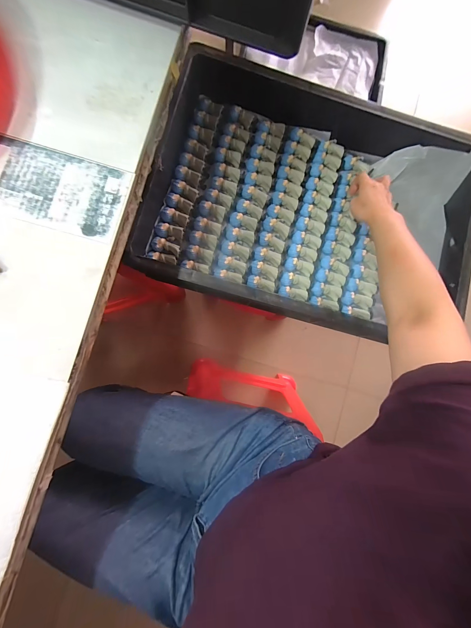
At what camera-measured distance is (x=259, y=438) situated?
42.3 centimetres

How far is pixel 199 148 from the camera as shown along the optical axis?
507mm

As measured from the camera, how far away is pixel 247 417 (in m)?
0.451

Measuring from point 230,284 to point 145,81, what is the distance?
0.264 metres

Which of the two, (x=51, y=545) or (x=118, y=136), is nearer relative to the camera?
(x=118, y=136)

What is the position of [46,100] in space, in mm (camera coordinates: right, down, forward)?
(-198, -224, 282)

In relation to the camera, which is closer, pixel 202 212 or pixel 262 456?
pixel 262 456

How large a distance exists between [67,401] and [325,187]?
55.1cm

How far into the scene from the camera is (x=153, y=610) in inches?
14.81

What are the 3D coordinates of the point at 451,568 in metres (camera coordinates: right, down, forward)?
(0.114, 0.134, 0.132)

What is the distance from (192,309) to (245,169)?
0.636 metres

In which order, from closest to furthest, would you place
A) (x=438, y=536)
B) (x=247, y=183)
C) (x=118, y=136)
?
(x=438, y=536)
(x=118, y=136)
(x=247, y=183)

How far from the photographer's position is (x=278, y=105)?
0.602 metres

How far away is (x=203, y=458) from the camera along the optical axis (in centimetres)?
40.9

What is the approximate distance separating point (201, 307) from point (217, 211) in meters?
0.592

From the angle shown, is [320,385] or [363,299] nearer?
[363,299]

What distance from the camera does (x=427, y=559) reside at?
0.465 ft

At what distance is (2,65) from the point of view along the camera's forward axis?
282 millimetres

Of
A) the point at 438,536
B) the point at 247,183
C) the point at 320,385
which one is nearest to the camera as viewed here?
the point at 438,536

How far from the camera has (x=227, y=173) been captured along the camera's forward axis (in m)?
0.512

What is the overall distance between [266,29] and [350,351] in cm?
103.6

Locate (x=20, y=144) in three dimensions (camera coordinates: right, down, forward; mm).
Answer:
(-218, -173, 274)

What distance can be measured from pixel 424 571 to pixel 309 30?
5.327ft
